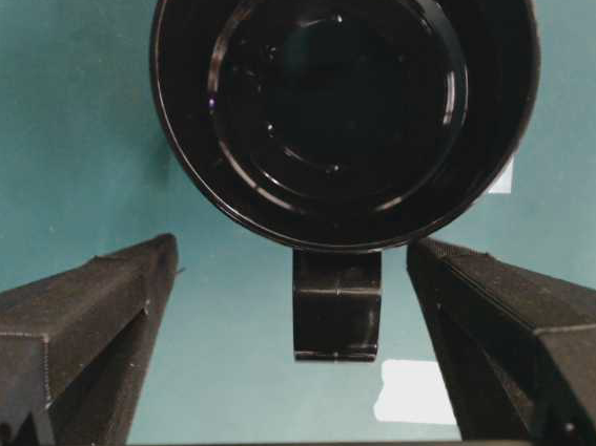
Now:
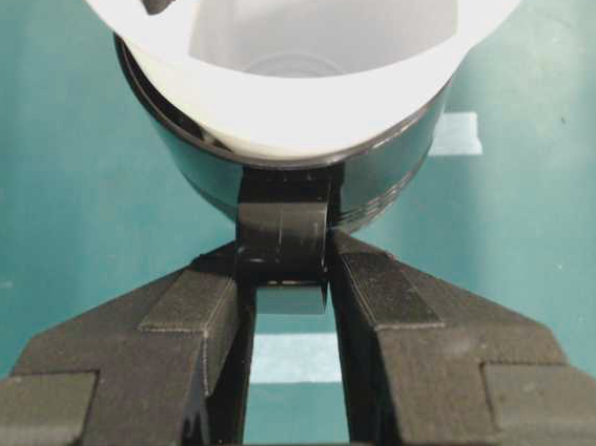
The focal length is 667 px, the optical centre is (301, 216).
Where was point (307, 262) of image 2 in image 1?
moved
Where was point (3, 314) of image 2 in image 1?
out of view
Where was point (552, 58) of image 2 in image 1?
out of view
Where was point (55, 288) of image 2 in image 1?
out of view
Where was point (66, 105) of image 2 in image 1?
out of view
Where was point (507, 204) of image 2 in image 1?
out of view
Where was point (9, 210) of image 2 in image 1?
out of view
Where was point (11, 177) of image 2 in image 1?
out of view
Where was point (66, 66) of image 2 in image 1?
out of view
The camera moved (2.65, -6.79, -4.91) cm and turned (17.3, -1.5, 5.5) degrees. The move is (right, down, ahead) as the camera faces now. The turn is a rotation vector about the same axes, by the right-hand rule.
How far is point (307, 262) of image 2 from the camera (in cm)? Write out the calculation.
Same point in image 1: it moved, so can't triangulate
Depth ≈ 12.7 cm
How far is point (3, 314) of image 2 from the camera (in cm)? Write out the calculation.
Same point in image 1: out of view, so can't triangulate
Depth ≈ 25.6 cm
